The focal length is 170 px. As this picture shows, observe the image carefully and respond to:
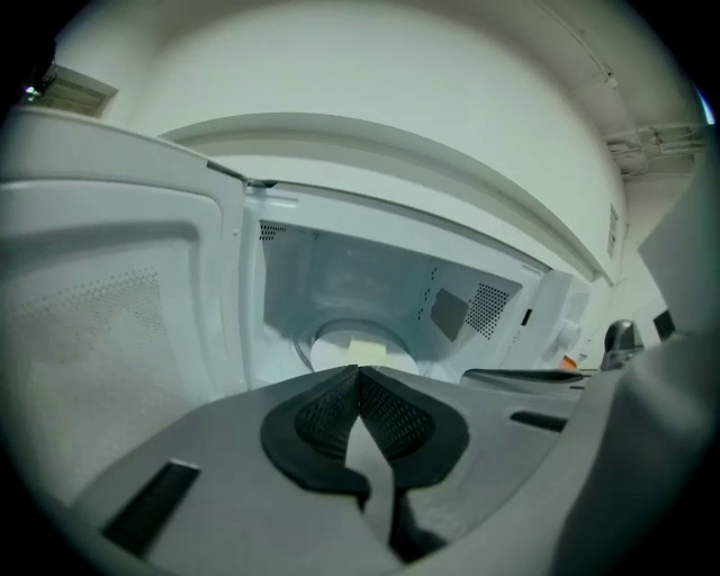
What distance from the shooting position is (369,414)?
0.095m

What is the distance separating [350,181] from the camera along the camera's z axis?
118 mm

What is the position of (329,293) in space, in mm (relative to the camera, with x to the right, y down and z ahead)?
(-77, 19, 428)

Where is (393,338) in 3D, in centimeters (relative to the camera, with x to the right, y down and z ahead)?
(7.0, 10.9, 34.1)

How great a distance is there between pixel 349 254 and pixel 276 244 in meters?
0.236

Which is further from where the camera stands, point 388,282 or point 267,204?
point 388,282

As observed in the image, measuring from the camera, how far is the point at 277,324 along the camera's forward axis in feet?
0.845

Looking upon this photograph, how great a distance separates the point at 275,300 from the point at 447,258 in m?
0.249

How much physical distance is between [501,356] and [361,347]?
0.192 meters

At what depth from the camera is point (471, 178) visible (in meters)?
0.117

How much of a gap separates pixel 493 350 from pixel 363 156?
253 millimetres

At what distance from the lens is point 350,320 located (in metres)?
0.376

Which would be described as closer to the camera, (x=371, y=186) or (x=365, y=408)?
(x=365, y=408)

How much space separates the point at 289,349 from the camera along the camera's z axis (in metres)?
0.235

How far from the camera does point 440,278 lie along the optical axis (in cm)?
34.9

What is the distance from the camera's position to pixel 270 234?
0.511ft

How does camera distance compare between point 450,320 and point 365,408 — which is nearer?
point 365,408
